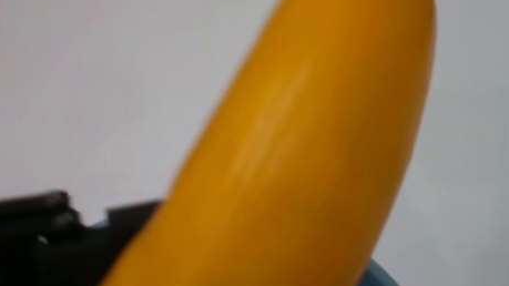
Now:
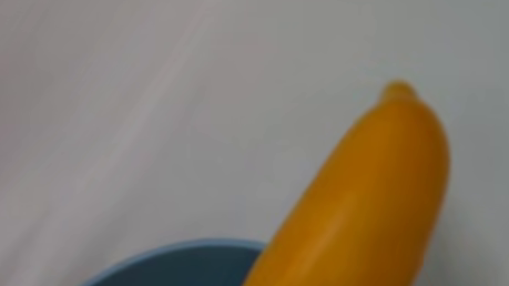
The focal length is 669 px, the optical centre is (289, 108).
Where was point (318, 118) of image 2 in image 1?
[466, 172]
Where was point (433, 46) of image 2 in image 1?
out of view
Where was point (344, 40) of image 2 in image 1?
[490, 93]
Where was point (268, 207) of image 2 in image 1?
[419, 261]
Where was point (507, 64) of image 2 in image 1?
out of view
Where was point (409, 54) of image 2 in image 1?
out of view
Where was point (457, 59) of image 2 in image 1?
out of view
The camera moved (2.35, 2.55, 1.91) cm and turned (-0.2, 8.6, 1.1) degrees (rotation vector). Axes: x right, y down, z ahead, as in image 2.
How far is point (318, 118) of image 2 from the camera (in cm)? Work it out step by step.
Same point in image 1: (466, 172)
Lens distortion: small
With the camera's turn undone = (466, 172) rotated by (0.2, -8.6, -1.1) degrees = (363, 166)
Shift in y = 166 - 118 = 48 px
Pixels from centre = 166 - 108 = 58 px
Depth = (focal length * move down - pixels from centre * move ahead) / shift = (669 * 2.55 - 58 * 1.91) / 48 = (1705.95 - 110.78) / 48 = 1595.17 / 48 = 33.2 cm
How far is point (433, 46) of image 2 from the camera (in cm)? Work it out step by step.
Same point in image 1: out of view, so can't triangulate
Depth by eye ~ 34.0 cm
